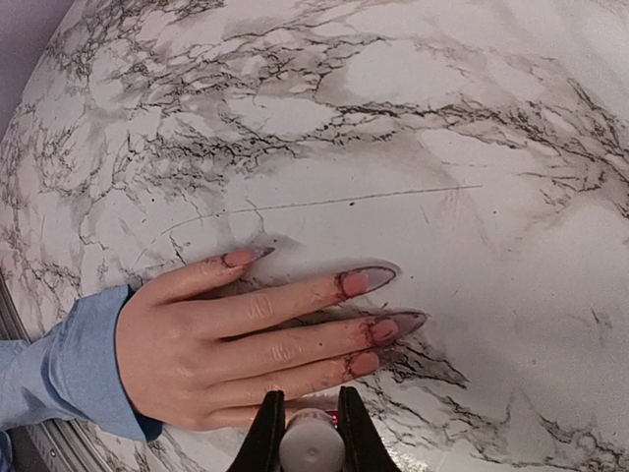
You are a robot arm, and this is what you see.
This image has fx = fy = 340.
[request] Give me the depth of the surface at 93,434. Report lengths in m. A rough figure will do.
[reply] It's about 0.21 m away.
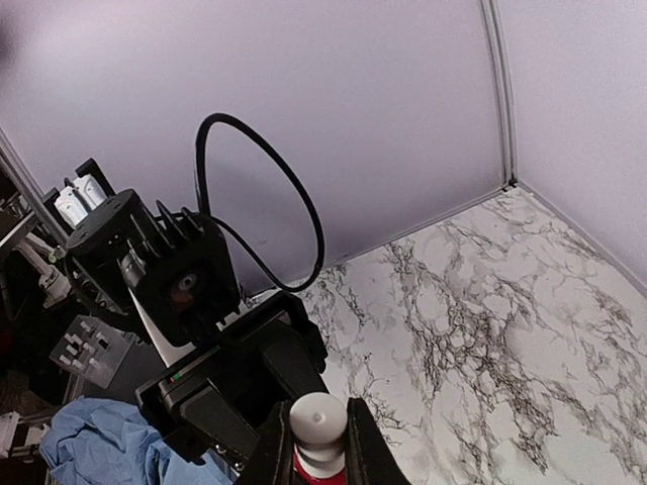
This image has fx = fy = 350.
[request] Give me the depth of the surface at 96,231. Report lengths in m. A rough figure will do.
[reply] It's about 0.17 m away.
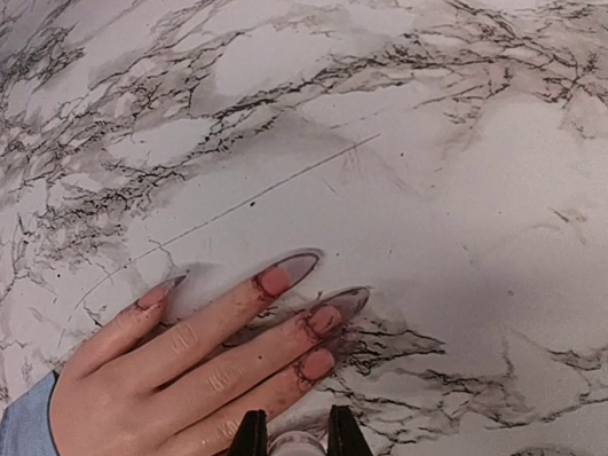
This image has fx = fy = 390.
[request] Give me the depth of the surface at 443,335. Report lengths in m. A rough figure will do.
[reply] It's about 0.13 m away.
